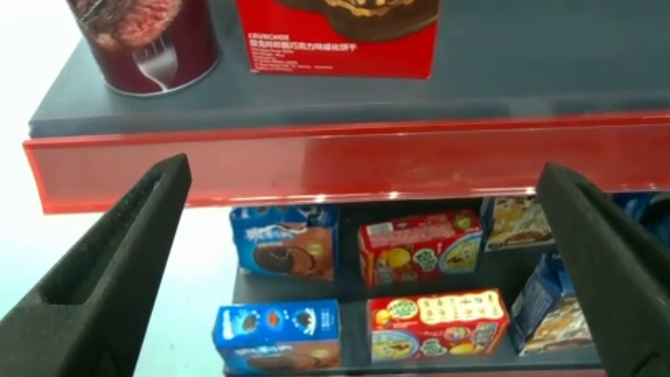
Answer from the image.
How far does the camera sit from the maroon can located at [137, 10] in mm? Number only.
201

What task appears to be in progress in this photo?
A gripper appears to be approaching shelves of packaged food, possibly to pick up or place an item.

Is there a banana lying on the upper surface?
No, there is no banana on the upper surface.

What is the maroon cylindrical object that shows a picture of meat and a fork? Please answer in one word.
Can

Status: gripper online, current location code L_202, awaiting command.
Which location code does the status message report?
L_202

